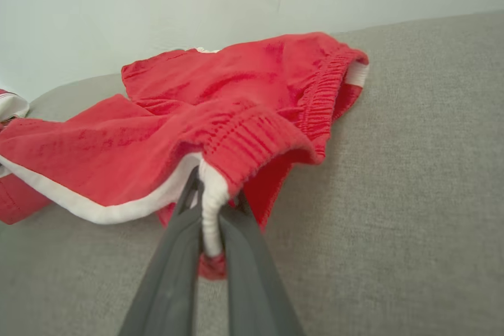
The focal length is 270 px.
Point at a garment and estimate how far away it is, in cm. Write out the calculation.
Position in the image: (111, 165)
Edge pixels: (69, 210), (366, 67)
Apparent span = sqrt((366 - 69)**2 + (210 - 67)**2) = 330 px
Real span ~ 24.1 cm
Distance = focal length * real span / apparent span = 270 * 24.1 / 330 = 19.7 cm
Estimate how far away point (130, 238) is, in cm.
19.1
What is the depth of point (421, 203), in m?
0.136
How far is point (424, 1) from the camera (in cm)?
38.7
